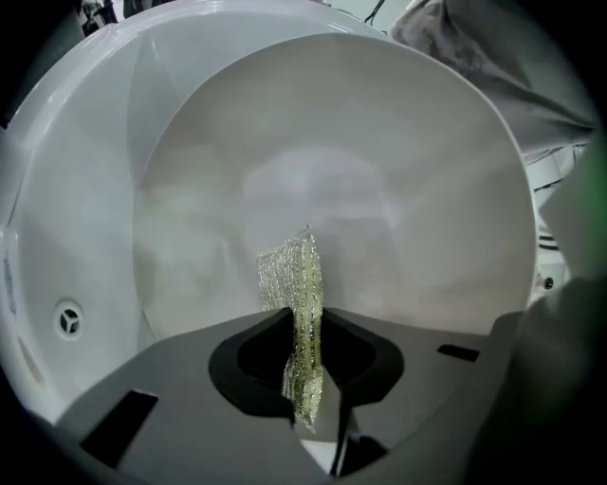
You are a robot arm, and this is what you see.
Work out how far the point at [358, 329] is from the camera's viewpoint. Measure in millimetres. Reply in plain English.
The distance from the camera to the point at [358, 329] is 63 millimetres.
